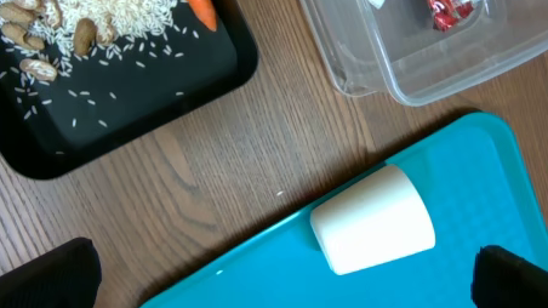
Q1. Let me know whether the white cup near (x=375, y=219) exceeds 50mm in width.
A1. yes

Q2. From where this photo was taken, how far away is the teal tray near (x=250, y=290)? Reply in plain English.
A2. The z-distance from the camera to the teal tray near (x=250, y=290) is 356mm.

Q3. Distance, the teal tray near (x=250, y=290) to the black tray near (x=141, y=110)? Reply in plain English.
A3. A straight line from the teal tray near (x=250, y=290) to the black tray near (x=141, y=110) would be 187mm long.

